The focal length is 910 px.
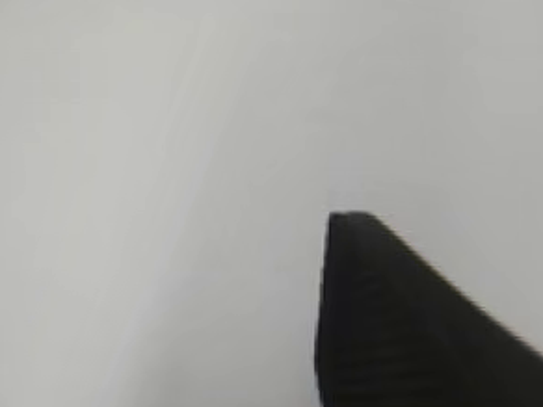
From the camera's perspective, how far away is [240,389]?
33.5 cm

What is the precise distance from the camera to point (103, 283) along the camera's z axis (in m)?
0.346

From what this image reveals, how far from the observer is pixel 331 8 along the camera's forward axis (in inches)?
16.39

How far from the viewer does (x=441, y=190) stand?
0.380 metres

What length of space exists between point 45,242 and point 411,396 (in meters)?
0.275

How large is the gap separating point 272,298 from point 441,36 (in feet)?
0.485

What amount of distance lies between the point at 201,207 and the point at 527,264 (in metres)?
0.125

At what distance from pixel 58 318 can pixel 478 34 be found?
0.222m

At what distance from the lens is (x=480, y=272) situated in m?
0.366

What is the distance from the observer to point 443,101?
0.400 meters

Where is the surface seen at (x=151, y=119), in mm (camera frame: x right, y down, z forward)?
(-50, -35, 380)

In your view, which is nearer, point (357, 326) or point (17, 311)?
point (357, 326)

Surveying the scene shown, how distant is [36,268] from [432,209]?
0.157m

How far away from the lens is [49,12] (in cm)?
39.9

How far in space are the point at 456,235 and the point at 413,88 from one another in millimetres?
68

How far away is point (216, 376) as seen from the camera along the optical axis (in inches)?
13.23

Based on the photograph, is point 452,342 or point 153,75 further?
point 153,75

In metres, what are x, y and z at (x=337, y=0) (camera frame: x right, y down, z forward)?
(0.031, -0.093, 0.419)

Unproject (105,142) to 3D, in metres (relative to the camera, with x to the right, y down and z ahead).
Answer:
(-0.068, -0.025, 0.373)

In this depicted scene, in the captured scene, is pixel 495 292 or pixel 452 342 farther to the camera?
pixel 495 292

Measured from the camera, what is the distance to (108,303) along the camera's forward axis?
34.3cm
